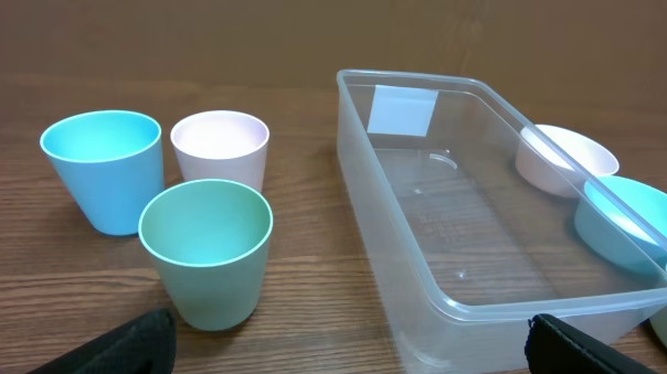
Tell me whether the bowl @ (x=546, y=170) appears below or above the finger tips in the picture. The bowl @ (x=546, y=170) appears above the finger tips in the picture.
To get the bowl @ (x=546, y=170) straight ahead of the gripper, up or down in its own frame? For pointing at the bowl @ (x=546, y=170), the required vertical shift in the end effector's frame is down.
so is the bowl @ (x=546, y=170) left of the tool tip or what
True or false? False.
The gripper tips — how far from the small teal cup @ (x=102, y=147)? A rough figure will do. I'd put it at 301 mm.
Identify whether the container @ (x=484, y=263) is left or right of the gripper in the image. Going by the photo, right.
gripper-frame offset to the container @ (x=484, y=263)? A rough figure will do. It's 123 mm right, 132 mm down and 208 mm forward in the gripper's frame.
